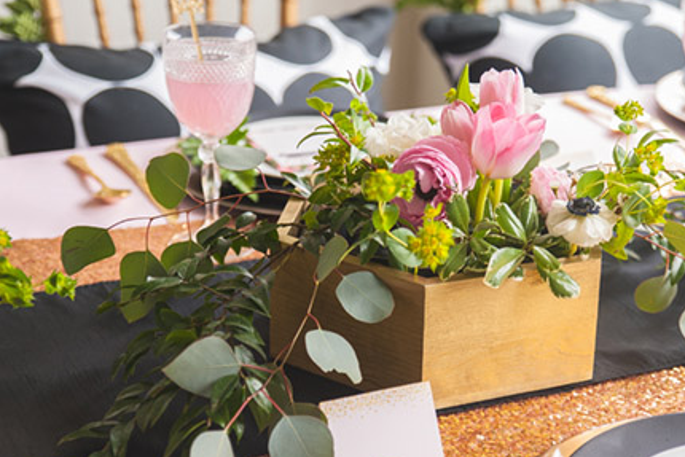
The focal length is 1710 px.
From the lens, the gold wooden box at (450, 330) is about 1063 millimeters away.
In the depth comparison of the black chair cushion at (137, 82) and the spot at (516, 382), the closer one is the spot at (516, 382).
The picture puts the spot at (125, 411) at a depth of 1049 millimeters.
